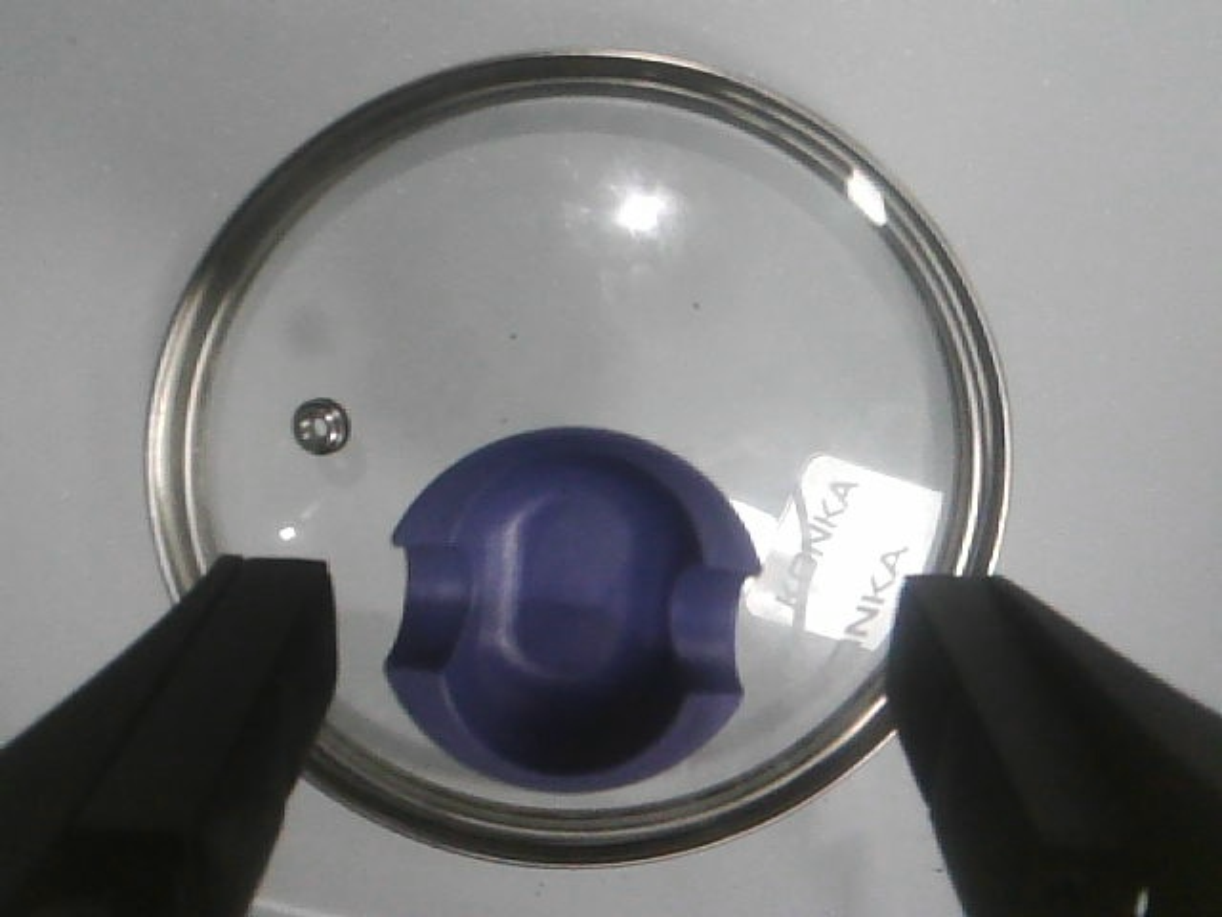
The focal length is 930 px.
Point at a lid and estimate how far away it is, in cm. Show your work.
Location: (625, 243)
Endpoints: (340, 120), (829, 780)
Size in pixels = sqrt((829 - 340)^2 + (780 - 120)^2) = 821 px
Actual size ≈ 17.6 cm
Distance from the camera = focal length * actual size / size in pixels = 930 * 17.6 / 821 = 19.9 cm
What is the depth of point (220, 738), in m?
0.074
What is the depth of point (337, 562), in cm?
20.4
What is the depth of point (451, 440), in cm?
19.8
